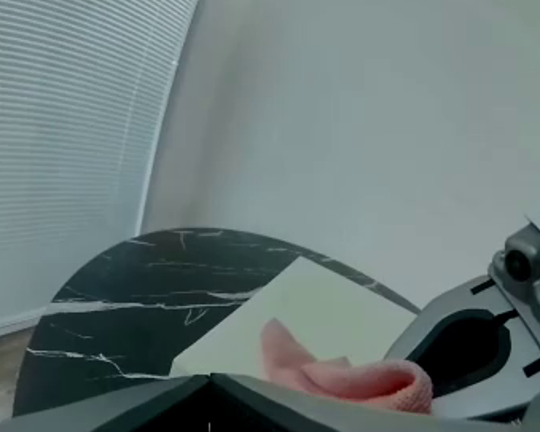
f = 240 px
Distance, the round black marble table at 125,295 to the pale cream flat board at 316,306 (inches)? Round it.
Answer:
about 9 in
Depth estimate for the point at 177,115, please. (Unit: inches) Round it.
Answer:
about 41 in
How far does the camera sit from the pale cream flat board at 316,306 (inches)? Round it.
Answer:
about 10 in
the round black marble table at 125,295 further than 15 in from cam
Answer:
nope
